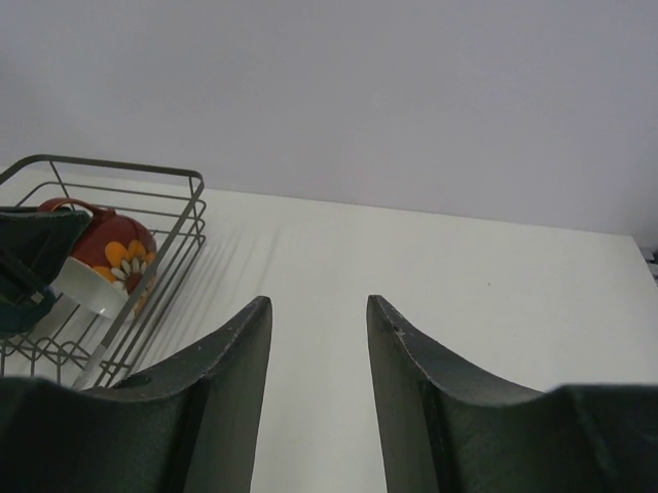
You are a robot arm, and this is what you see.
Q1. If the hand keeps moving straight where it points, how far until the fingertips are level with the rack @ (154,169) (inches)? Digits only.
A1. 12.1

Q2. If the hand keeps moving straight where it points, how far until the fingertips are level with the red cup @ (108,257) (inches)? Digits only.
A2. 6.1

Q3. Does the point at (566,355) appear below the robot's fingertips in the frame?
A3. yes

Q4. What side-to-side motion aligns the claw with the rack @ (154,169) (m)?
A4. left by 0.207

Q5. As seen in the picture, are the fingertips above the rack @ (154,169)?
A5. no

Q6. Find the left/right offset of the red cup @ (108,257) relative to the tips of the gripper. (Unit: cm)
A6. left by 20.1

